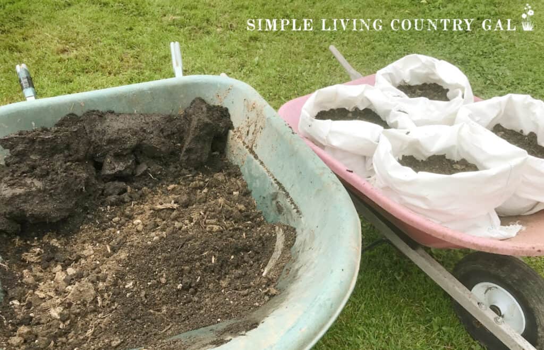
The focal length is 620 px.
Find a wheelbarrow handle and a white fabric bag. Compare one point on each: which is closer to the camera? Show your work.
Wheelbarrow handle: pixel (25, 82), depth: about 198.3 cm
White fabric bag: pixel (456, 188), depth: about 166.3 cm
Compare the depths: 166.3 < 198.3
Closer: white fabric bag
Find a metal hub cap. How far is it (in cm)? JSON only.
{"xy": [501, 304], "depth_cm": 195.3}
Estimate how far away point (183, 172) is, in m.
2.03
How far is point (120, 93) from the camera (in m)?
1.99
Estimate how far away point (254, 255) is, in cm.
180.5
